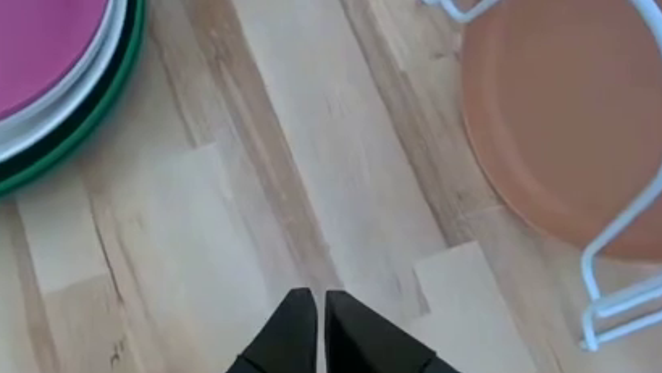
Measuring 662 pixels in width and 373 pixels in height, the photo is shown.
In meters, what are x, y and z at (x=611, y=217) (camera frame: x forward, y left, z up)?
(0.294, -0.148, -0.017)

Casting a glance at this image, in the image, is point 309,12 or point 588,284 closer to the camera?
point 588,284

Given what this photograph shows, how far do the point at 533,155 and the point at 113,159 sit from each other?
0.264 m

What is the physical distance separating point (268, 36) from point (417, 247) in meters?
0.176

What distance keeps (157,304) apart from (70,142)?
110 millimetres

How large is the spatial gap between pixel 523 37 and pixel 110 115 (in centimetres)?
26.1

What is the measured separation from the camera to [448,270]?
0.328 meters

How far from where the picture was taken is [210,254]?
0.321m

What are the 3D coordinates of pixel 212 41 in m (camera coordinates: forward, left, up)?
(0.363, 0.083, 0.100)

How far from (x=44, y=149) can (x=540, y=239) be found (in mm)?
303

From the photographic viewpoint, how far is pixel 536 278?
329mm

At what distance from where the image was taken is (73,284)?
12.22 inches

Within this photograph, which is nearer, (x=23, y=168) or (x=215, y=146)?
(x=23, y=168)

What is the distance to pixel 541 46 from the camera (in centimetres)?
30.9

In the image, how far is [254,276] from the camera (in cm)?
31.9

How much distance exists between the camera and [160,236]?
323 mm

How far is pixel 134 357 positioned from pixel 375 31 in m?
0.267

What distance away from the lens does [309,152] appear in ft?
1.130

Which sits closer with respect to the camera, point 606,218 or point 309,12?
point 606,218

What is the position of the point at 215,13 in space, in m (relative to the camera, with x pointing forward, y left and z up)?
(0.370, 0.082, 0.121)

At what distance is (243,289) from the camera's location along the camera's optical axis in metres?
0.317
